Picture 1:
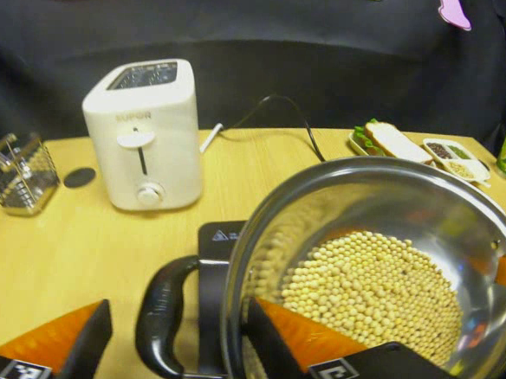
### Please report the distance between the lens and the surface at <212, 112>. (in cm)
55.1cm.

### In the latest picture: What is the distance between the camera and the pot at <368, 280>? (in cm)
20.7cm.

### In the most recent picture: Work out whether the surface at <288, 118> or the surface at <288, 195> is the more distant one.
The surface at <288, 118>.

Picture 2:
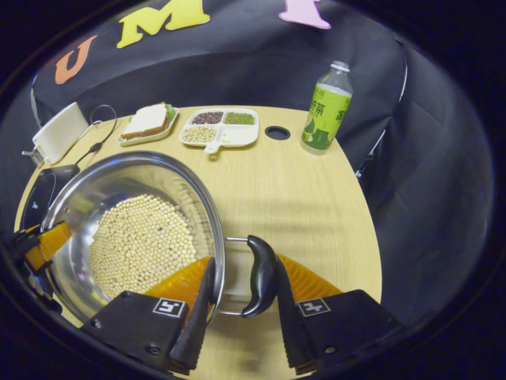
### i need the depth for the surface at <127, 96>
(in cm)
41.2cm.

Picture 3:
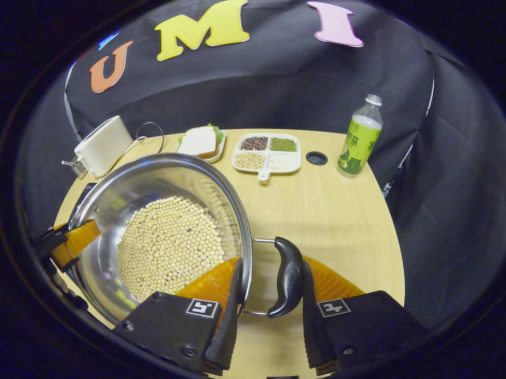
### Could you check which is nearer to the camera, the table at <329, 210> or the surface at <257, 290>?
The surface at <257, 290>.

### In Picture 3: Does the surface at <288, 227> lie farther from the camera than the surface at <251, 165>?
No.

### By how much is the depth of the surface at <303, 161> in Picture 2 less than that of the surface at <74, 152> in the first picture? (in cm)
9.9cm.

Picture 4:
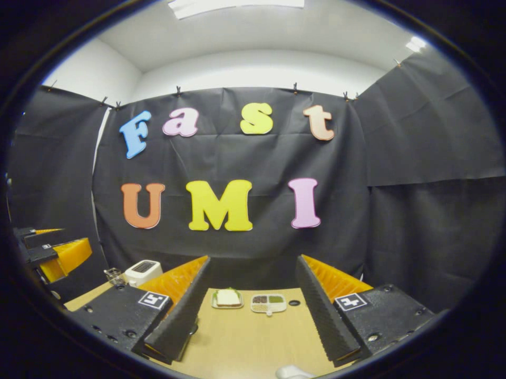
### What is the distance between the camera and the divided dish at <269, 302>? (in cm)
61.3cm.

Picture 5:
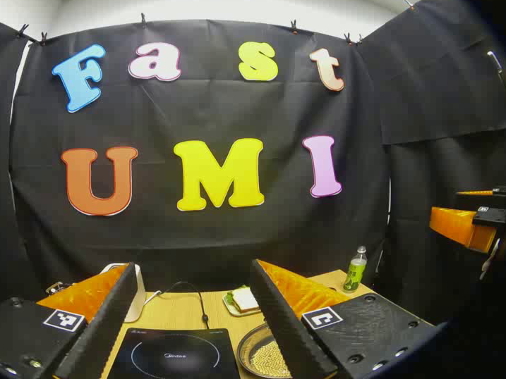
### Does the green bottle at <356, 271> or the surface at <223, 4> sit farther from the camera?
The surface at <223, 4>.

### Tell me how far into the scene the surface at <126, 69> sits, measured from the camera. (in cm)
67.7cm.

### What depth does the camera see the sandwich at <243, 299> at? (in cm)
65.5cm.

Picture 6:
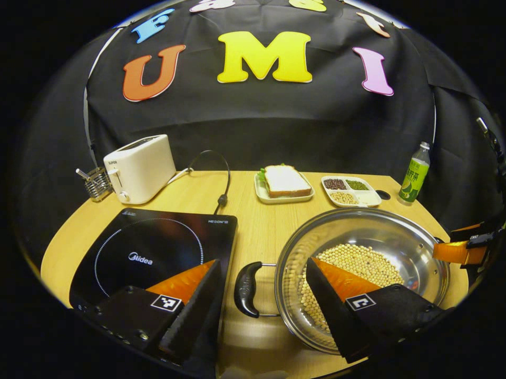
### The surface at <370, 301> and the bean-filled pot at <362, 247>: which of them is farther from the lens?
The bean-filled pot at <362, 247>.

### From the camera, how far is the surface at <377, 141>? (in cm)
51.3cm.

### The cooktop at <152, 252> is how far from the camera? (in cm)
19.8cm.

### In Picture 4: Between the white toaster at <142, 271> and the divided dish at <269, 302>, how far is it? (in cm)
60.4cm.

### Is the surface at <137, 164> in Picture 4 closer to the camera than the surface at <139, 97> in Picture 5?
No.

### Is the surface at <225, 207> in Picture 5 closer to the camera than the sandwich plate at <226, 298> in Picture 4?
No.

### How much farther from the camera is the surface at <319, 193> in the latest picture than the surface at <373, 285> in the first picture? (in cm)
20.6cm.

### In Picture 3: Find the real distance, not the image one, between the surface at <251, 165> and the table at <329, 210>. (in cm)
20.3cm.

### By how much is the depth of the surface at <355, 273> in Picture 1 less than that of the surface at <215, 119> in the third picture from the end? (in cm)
76.0cm.

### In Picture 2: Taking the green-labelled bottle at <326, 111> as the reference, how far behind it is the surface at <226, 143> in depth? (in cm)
6.5cm.

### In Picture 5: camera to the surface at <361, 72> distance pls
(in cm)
95.6cm.

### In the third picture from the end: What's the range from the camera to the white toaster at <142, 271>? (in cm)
56.9cm.

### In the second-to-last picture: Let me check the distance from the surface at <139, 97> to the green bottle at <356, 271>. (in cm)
105.5cm.

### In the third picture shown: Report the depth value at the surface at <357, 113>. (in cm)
24.3cm.

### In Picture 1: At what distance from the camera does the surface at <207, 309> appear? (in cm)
18.5cm.

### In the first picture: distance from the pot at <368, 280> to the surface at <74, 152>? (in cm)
48.0cm.

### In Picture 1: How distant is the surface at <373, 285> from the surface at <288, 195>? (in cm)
11.7cm.

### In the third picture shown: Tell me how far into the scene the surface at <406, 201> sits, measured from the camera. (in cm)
58.4cm.

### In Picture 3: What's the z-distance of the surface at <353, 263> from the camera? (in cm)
21.9cm.

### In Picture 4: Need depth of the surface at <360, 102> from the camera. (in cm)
83.7cm.

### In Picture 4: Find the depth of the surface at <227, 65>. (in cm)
104.1cm.

